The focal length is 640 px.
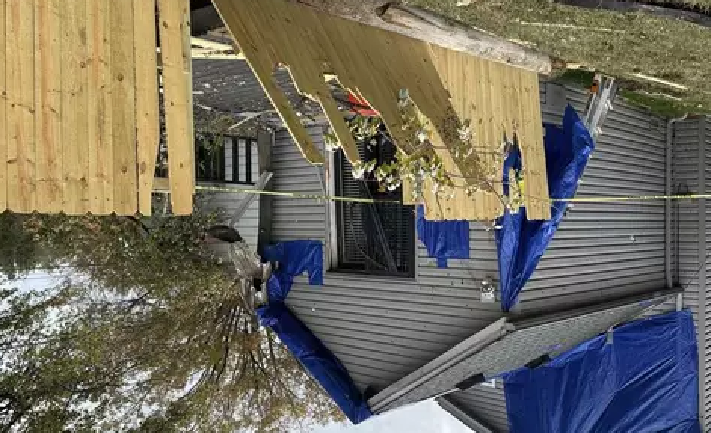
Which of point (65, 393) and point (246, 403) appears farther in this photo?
point (246, 403)

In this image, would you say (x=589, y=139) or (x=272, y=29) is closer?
(x=272, y=29)

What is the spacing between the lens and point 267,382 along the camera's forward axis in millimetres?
17568

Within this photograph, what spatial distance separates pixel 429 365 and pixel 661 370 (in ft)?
15.7

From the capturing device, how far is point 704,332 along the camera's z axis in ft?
38.2

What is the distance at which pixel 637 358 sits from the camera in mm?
11209

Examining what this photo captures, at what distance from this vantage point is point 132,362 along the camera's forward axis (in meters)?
15.7

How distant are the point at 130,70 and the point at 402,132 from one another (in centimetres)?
257

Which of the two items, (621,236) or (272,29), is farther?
(621,236)

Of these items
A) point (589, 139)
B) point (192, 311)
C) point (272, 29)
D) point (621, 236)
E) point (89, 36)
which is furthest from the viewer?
point (192, 311)

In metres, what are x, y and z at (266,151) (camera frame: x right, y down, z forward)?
(-1.64, -1.19, 11.73)

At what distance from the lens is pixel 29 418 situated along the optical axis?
11224 mm

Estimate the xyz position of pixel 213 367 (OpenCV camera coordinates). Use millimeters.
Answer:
(-3716, 3953, 16646)

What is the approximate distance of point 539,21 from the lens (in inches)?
261

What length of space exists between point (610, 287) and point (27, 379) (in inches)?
414

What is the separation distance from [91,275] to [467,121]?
13.3 metres

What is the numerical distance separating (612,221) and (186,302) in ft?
33.2

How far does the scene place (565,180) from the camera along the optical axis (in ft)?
27.5

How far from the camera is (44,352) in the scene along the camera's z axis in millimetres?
12344

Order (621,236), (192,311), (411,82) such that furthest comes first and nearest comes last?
(192,311) > (621,236) > (411,82)

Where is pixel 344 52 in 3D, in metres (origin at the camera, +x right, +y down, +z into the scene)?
(-0.10, -1.56, 6.07)

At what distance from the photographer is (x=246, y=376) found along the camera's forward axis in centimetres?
1732

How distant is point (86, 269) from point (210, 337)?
3.68m
